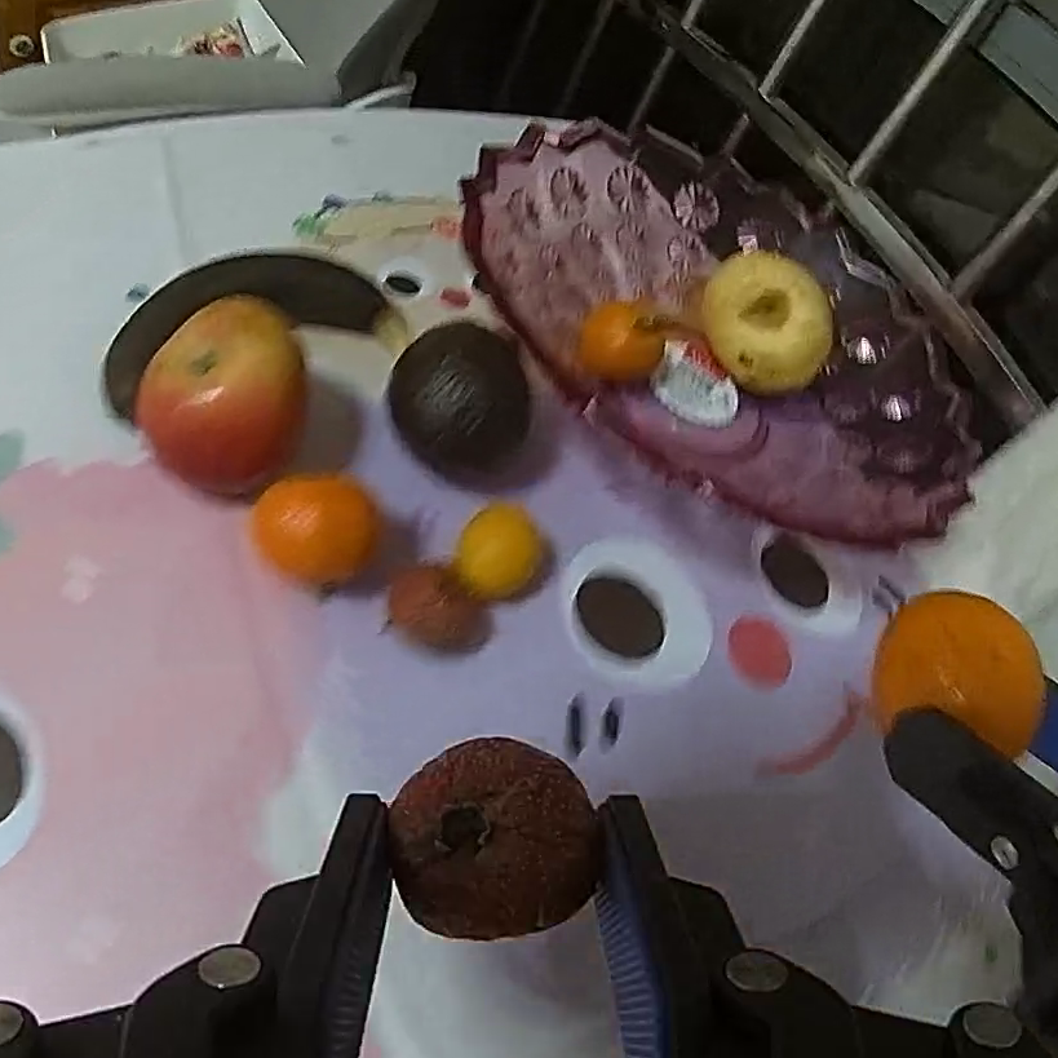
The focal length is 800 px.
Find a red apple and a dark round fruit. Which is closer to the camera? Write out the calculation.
Red apple: at (222, 394), depth: about 24.6 cm
Dark round fruit: at (495, 826), depth: about 10.4 cm
Comparison: 10.4 < 24.6
Closer to the camera: dark round fruit
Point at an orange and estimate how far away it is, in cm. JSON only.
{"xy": [954, 650], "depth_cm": 14.8}
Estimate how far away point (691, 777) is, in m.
0.29
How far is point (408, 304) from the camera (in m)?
0.36
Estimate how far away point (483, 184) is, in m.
0.31
